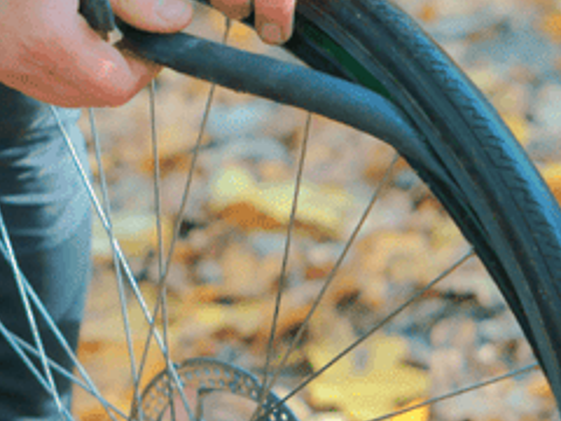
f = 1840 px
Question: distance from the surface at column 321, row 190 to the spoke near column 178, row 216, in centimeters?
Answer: about 56.5 centimeters

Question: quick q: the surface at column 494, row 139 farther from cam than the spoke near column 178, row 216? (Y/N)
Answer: N

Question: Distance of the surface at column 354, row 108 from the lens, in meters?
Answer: about 0.931 meters

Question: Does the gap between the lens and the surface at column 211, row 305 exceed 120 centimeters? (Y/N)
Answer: Y

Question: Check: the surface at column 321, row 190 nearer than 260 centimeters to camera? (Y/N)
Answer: Y

